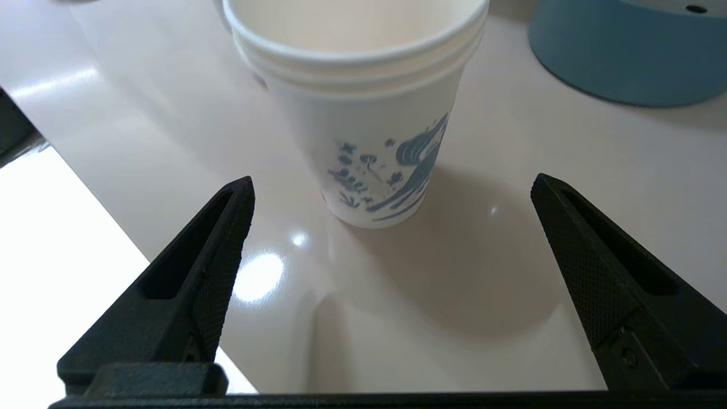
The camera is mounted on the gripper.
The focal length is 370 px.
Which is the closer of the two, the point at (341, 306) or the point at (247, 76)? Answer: The point at (341, 306), it seems.
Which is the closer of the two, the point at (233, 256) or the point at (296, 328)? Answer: The point at (233, 256), it seems.
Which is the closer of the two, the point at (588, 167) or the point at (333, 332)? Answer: The point at (333, 332), it seems.
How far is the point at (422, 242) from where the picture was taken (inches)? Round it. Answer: 7 inches from the camera.
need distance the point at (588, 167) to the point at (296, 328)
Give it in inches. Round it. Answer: It comes to 7 inches.
